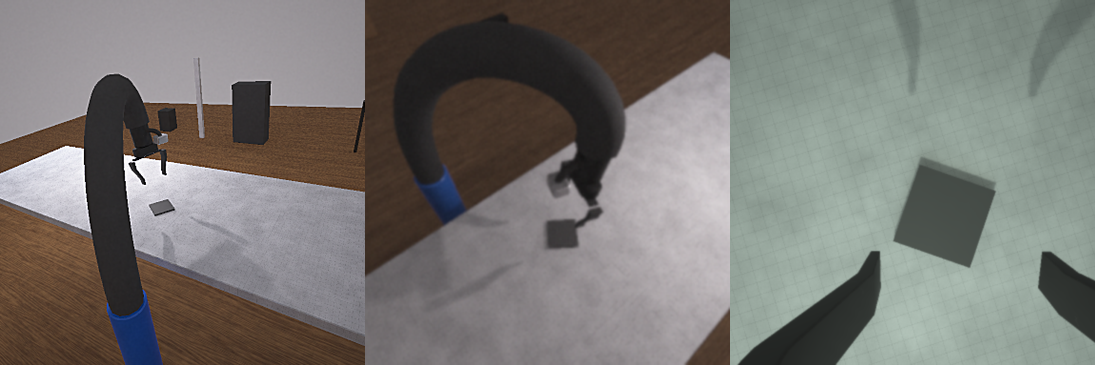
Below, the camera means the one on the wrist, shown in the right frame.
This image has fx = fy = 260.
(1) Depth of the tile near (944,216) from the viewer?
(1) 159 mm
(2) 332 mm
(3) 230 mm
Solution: 3
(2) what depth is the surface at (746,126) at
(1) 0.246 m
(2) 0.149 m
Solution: 1
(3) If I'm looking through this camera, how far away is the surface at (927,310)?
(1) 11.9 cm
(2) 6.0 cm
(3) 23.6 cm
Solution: 3
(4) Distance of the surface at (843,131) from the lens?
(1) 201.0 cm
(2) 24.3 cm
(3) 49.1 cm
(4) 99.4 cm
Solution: 2
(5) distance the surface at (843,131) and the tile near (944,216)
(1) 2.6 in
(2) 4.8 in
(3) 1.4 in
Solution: 2
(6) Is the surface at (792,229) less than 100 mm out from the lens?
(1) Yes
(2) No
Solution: 2
